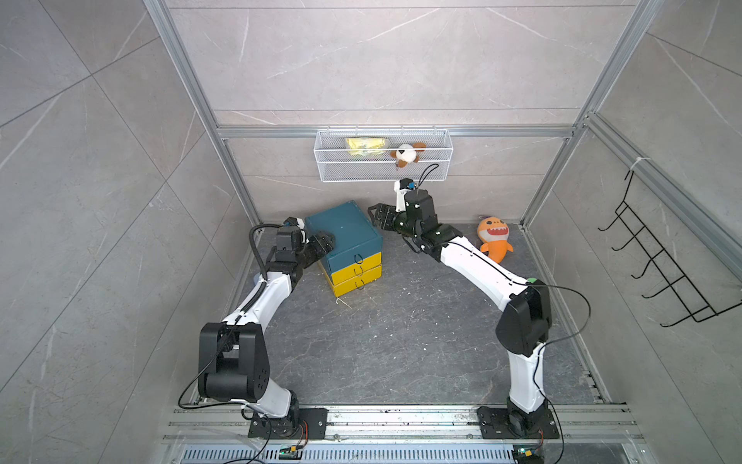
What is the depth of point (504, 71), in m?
0.816
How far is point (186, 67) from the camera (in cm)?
78.4
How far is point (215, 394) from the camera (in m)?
0.449
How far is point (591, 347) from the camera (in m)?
0.920
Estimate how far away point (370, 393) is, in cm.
80.4
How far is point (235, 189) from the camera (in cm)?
109.1
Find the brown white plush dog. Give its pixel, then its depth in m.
(405, 154), 0.873 m
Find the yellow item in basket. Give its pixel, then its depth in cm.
(356, 146), 85.5 cm
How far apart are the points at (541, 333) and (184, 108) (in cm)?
109.0
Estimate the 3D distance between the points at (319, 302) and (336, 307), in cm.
6.4
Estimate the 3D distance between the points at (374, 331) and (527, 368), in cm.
47.0
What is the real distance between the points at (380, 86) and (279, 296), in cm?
67.0
